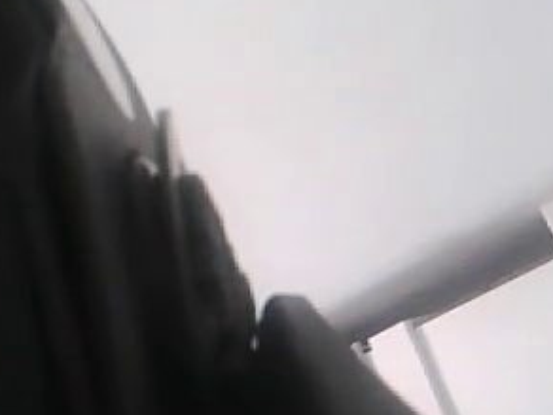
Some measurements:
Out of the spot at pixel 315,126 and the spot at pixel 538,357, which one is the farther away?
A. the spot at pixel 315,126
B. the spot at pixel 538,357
B
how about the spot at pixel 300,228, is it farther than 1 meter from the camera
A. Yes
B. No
A
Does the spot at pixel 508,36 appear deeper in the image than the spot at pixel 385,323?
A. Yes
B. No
B
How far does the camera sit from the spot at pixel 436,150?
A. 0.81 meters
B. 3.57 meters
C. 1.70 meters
C
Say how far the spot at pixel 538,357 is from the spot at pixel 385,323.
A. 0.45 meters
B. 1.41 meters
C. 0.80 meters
A
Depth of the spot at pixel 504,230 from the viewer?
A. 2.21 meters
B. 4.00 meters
A
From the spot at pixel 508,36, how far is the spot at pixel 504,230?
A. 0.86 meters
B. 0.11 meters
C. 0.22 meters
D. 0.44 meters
A
